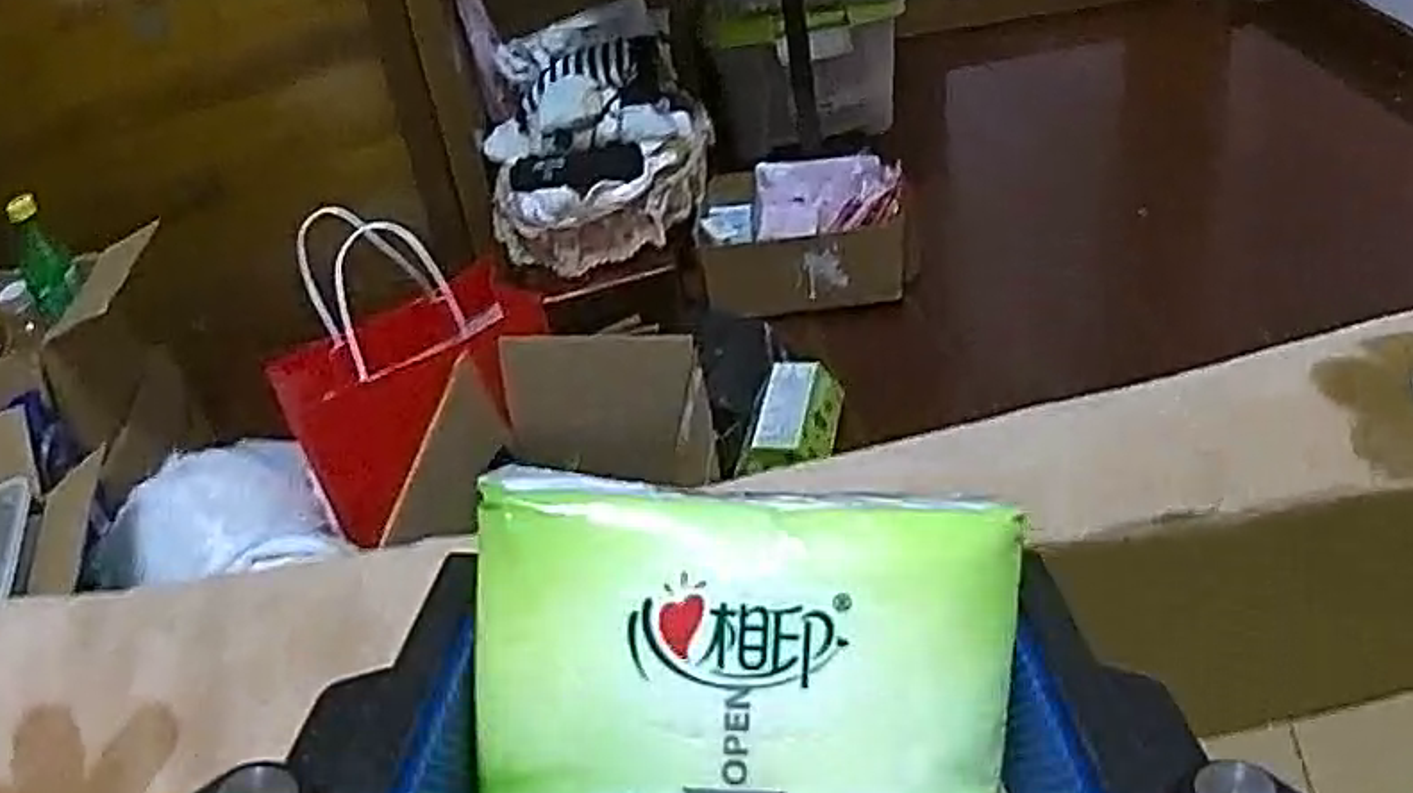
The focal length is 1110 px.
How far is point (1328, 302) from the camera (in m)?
1.240
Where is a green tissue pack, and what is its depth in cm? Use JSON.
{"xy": [744, 713], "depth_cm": 9.2}
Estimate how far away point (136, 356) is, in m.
1.071
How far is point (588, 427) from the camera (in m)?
0.870
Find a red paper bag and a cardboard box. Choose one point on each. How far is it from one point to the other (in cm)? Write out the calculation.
Red paper bag: pixel (358, 399), depth ≈ 82.2 cm
Cardboard box: pixel (604, 408), depth ≈ 86.0 cm
Difference across the image ≈ 19.1 cm
Depth difference = 86.0 − 82.2 = 3.8 cm
Total distance = √(difference across the image² + depth difference²) = √(19.1² + 3.8²) = 19.5 cm
